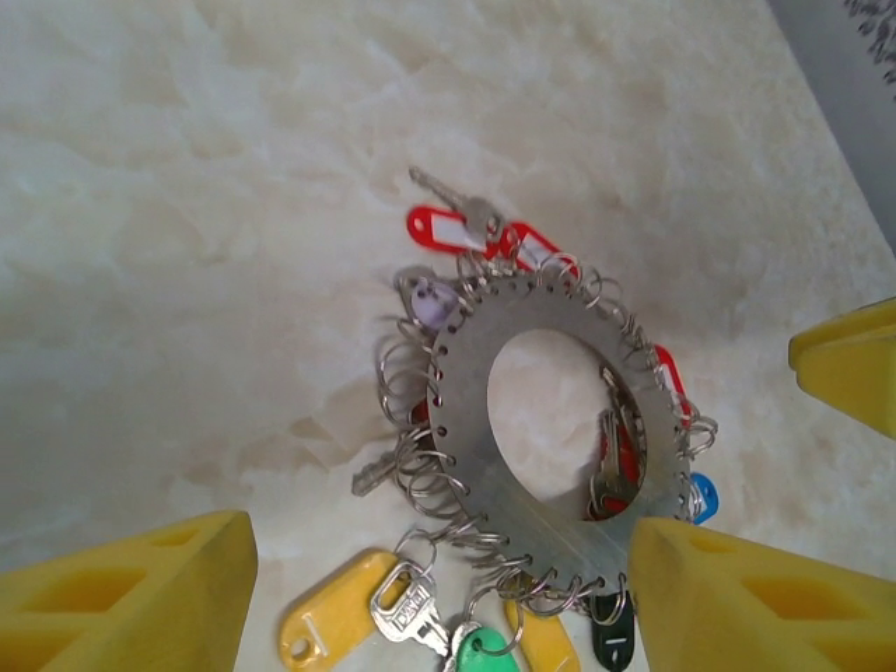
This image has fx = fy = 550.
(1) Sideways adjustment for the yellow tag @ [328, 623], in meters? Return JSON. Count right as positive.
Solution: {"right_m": -0.037}
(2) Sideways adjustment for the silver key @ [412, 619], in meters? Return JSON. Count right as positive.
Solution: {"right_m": -0.011}
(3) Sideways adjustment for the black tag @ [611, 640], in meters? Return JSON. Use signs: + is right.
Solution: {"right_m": 0.070}
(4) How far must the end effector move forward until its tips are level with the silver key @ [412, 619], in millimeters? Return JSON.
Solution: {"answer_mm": 61}
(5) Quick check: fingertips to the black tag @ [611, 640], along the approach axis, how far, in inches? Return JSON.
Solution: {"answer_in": 3.2}
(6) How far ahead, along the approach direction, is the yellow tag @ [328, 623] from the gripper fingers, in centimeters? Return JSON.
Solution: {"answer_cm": 5.0}
